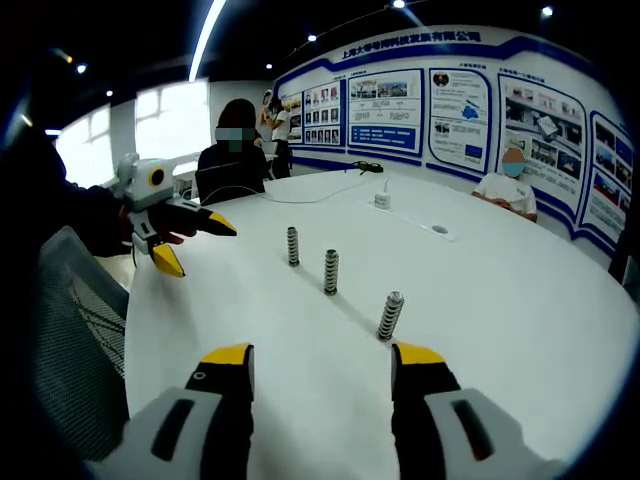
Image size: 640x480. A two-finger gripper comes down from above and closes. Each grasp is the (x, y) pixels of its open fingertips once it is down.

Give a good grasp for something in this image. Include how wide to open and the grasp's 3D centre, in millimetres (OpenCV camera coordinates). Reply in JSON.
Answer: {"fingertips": [[317, 271], [346, 276]], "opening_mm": 35, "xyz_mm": [9, 31, 245]}

